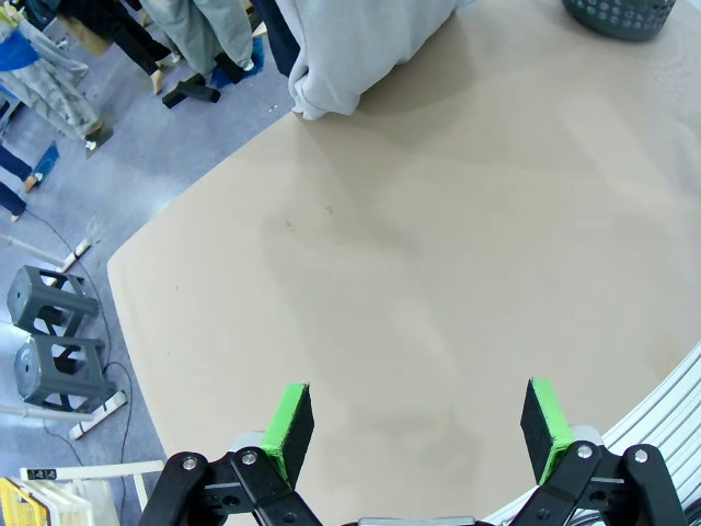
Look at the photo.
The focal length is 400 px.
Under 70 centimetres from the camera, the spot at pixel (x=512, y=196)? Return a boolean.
true
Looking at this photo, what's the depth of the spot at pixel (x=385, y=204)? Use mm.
477 millimetres
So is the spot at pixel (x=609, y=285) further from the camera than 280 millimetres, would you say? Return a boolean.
true
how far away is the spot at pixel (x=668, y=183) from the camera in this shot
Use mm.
372 millimetres
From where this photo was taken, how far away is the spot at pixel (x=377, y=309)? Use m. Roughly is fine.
0.44 metres
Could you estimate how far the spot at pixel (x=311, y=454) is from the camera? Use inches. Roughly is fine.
16 inches
